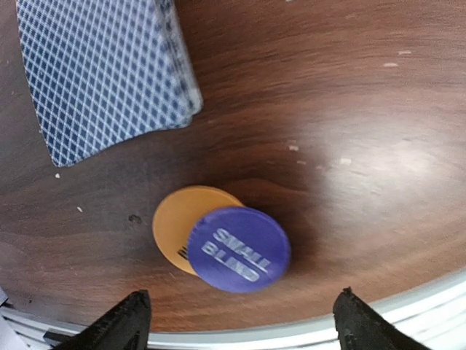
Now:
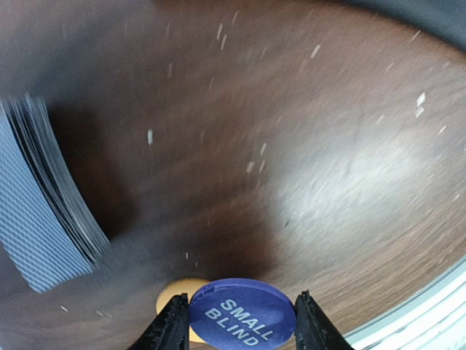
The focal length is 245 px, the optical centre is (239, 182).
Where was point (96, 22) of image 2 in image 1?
out of view
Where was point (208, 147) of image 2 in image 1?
[355, 30]
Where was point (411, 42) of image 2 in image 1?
out of view
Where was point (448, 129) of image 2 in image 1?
out of view
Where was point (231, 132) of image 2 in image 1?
[379, 25]
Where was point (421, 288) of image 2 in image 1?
out of view
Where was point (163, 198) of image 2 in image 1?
[290, 68]
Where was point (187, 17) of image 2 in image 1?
out of view
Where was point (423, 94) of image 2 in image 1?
out of view
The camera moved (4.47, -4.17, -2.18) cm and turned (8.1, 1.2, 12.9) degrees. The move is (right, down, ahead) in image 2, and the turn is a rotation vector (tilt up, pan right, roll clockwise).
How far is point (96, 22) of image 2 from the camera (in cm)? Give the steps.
Same point in image 1: out of view, so can't triangulate
Estimated depth ≈ 9.2 cm
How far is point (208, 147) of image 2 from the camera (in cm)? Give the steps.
Same point in image 1: (355, 30)
Lens distortion: too large to triangulate
Estimated depth ≈ 10.8 cm
